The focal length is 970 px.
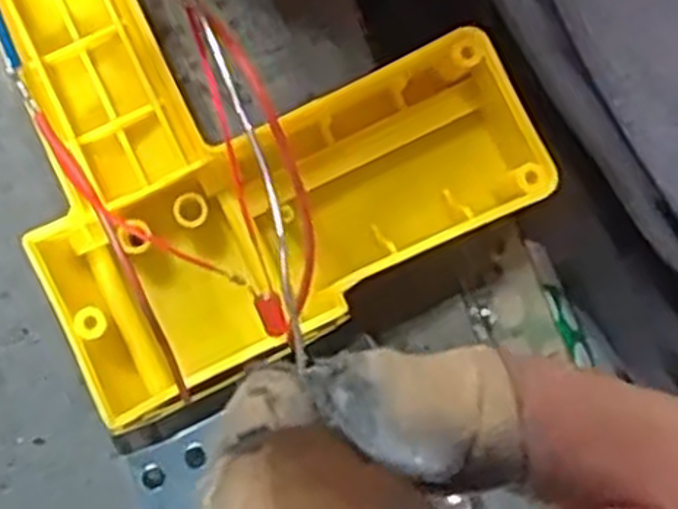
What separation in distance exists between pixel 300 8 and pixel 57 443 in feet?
0.422

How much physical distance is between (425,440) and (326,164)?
0.118 metres

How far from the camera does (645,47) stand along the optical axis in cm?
23.4

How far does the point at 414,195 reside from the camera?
0.809 ft

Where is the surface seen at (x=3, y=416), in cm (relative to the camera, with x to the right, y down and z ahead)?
(-8.3, 4.0, 23.5)

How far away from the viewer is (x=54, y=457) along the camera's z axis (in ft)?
0.768

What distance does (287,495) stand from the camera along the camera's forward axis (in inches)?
3.70

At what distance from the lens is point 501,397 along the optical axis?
0.446 ft

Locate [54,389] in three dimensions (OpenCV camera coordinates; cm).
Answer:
(-7.1, 3.4, 23.7)

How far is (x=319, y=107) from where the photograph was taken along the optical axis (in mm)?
232

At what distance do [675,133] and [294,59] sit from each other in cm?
9.5

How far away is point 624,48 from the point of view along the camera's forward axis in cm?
24.1

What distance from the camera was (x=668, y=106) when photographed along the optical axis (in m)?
0.236

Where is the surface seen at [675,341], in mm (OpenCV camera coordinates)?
(101, 26, 315)

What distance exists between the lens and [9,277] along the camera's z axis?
0.241 meters
